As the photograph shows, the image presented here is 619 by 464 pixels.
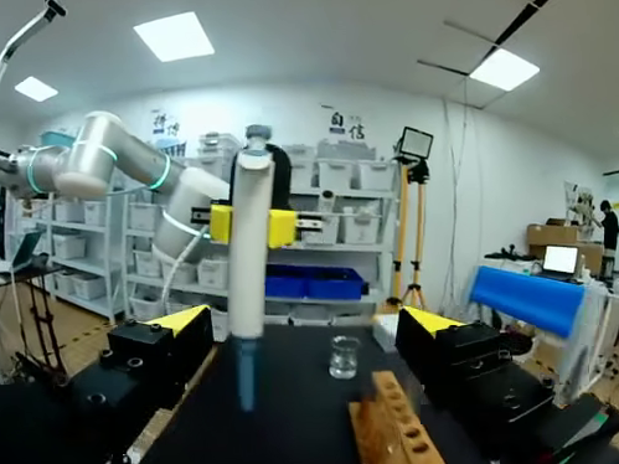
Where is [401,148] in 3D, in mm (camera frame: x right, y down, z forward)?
(658, -591, 1722)

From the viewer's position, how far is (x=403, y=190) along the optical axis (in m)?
1.851

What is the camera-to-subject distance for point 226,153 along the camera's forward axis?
198.2 centimetres

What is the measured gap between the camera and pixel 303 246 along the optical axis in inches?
76.89

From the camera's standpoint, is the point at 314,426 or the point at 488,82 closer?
the point at 314,426

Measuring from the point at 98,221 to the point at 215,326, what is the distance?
4.986 ft

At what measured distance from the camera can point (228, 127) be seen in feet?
8.097

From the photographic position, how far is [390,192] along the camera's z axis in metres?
1.962

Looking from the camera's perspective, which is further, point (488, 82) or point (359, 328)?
point (488, 82)

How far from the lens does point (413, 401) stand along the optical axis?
1.317ft

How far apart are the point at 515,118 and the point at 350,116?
2.392 metres

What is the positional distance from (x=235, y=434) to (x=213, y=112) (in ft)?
9.297

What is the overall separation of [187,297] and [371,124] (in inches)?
98.50

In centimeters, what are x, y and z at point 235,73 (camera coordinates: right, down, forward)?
(-78.4, -165.3, 231.1)

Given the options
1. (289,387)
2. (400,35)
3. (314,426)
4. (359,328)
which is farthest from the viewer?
(400,35)

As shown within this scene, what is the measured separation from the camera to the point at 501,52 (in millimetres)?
1364

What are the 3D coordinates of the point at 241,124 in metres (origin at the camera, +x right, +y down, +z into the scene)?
(-0.702, -1.097, 2.469)

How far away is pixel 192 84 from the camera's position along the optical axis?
246.1 cm

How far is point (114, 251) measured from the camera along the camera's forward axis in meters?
2.267

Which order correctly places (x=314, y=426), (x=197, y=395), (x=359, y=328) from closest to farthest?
(x=314, y=426), (x=197, y=395), (x=359, y=328)

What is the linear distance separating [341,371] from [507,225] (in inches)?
122.70

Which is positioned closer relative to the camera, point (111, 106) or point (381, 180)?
point (381, 180)

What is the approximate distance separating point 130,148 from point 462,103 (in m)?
3.301
